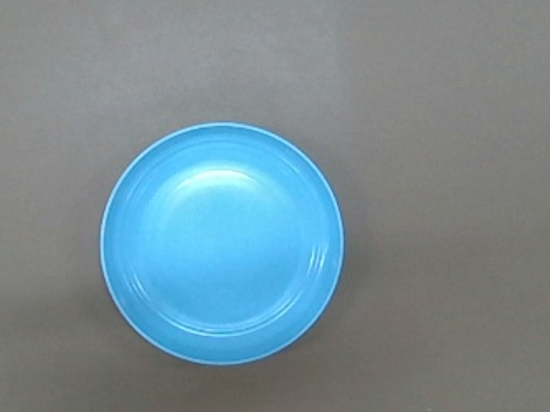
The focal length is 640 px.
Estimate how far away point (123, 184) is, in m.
0.517
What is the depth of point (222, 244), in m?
0.539
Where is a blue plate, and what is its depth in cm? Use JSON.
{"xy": [222, 224], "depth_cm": 53.8}
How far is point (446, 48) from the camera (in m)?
0.541
